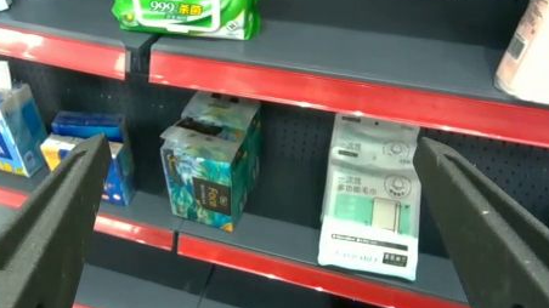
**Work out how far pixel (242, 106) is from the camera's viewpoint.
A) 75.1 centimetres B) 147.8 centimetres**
A

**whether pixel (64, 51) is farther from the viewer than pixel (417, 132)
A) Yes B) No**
B

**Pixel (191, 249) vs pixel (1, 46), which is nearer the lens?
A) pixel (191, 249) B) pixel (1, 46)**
B

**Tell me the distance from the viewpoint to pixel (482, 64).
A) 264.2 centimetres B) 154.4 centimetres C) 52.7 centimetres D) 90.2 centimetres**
C

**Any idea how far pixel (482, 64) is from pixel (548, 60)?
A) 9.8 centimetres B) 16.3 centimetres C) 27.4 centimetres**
A

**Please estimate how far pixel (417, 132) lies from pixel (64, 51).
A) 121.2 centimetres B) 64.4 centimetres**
B

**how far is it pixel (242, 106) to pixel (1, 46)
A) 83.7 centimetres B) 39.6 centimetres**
B

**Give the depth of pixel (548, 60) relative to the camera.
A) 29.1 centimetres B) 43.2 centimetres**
B

